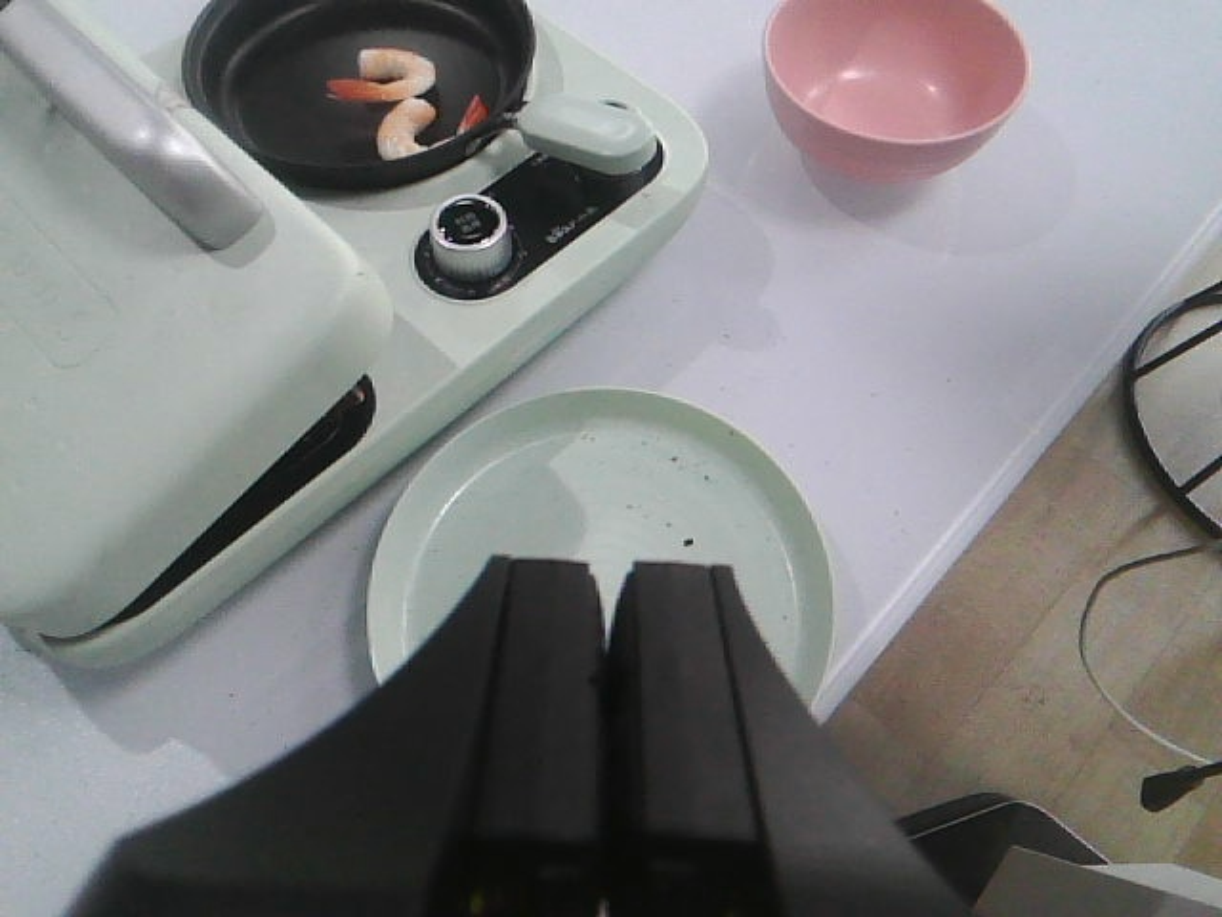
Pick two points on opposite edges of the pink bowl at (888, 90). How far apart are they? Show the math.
Actual span: about 12.5 cm
Edge pixels: (768, 90), (1024, 90)
Span in the image = 1024 - 768 = 256 px
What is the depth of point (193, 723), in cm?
36.7
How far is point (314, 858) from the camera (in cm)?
6.2
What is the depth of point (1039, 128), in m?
0.542
